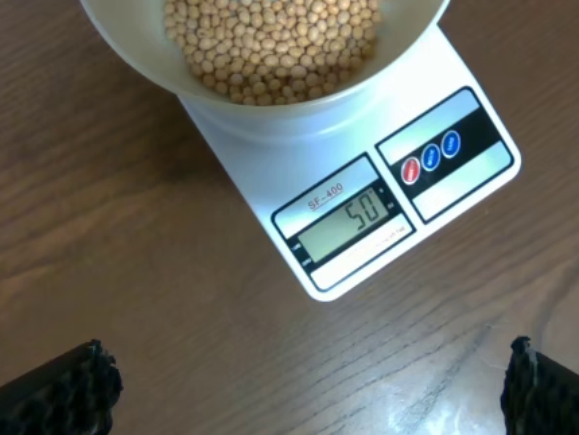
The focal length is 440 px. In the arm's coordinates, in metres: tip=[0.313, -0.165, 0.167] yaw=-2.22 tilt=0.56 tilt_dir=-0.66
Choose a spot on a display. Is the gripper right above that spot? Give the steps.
Display: at (362, 212)
Where the gripper would land: (309, 305)
Offset right in the image ≈ 0.030 m
Offset up in the image ≈ 0.055 m
Image right, in the arm's axes = (cos(yaw), sin(yaw)) = (cos(-2.22), sin(-2.22)) = (-0.605, -0.797)
Image up, in the arm's axes = (-sin(yaw), cos(yaw)) = (0.797, -0.605)
Move = offset right * image right + offset up * image up = 0.030 * (-0.605, -0.797) + 0.055 * (0.797, -0.605) = (0.026, -0.057) m
New position = tip + move = (0.313, -0.165) + (0.026, -0.057) = (0.339, -0.222) m
Length of the move = sqrt(0.026^2 + (-0.057)^2) = 0.063 m
Lined up (within 0.02 m)? 0.063 >= 0.02, so no
